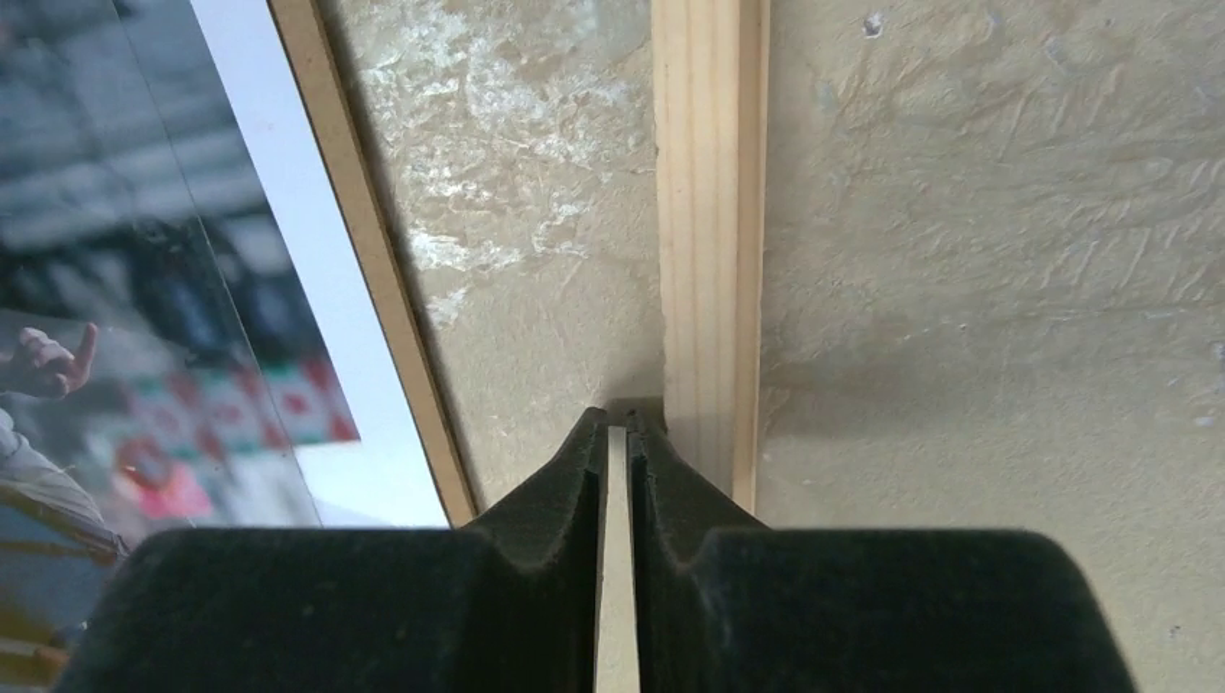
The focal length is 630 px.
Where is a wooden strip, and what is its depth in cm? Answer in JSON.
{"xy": [708, 35], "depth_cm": 11.2}
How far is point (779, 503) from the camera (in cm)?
15.7
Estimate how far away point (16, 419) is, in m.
0.181
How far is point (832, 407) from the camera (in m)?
0.144
